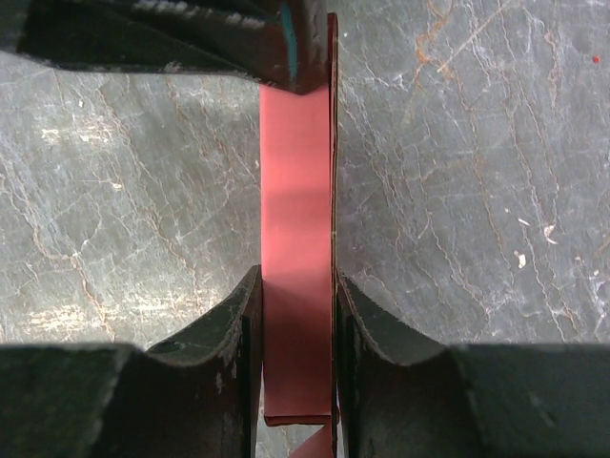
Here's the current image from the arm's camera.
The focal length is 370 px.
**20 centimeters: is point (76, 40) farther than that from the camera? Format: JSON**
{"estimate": false}

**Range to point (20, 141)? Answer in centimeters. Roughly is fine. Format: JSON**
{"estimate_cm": 19}

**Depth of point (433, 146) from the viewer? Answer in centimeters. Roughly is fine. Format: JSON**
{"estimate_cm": 21}

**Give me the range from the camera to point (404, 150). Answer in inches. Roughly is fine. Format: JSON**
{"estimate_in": 8}

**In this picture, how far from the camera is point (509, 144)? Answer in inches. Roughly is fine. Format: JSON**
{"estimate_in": 9}

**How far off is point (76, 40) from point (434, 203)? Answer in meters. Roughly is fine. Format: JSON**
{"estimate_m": 0.19}

